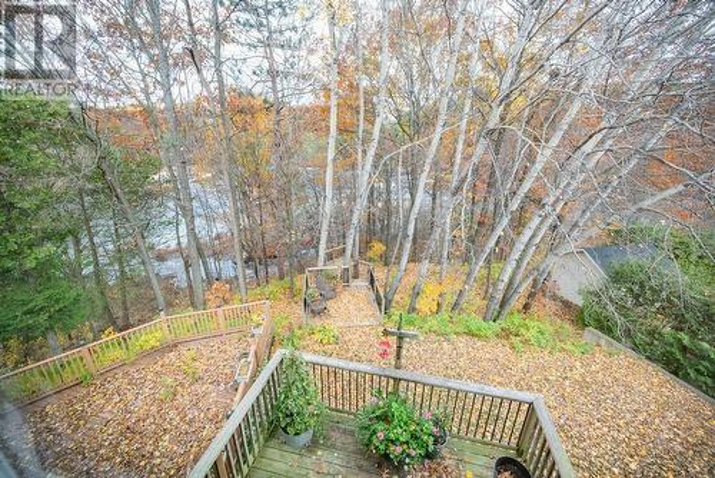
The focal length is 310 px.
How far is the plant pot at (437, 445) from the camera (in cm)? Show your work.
Edge pixels: (443, 428), (434, 459)
Actual span ≈ 33.3 cm
Span in pixels = √((443 - 434)² + (459 - 428)²) = 32 px
Distance from the camera = focal length · actual span / span in pixels = 310 · 33.3 / 32 = 322.6 cm
